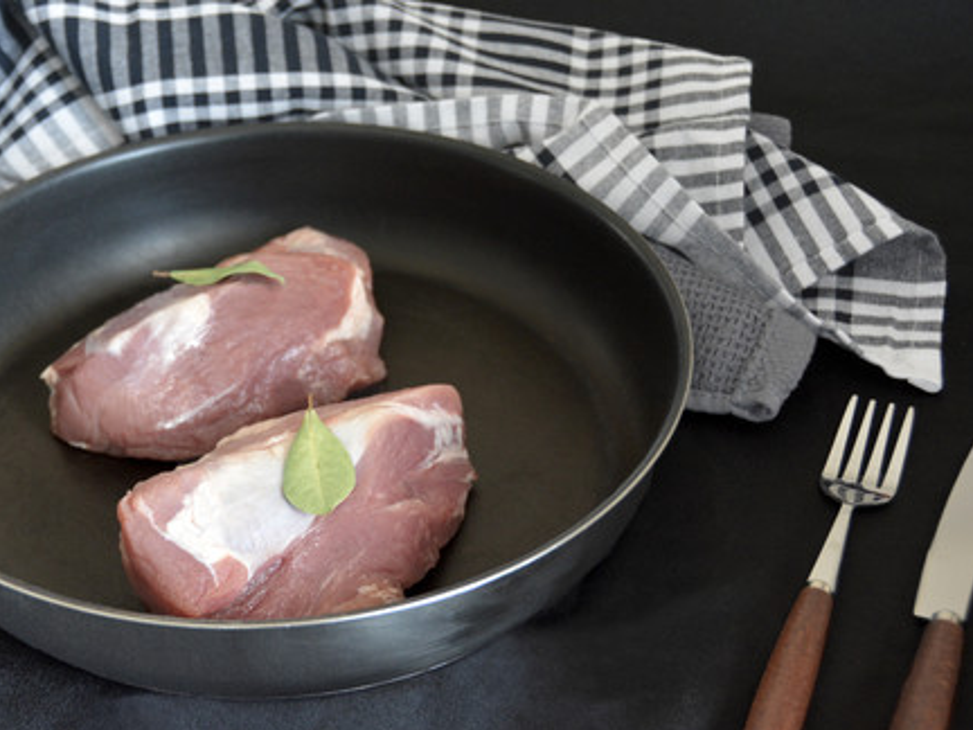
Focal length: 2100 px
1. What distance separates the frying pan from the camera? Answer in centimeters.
81.1 centimeters
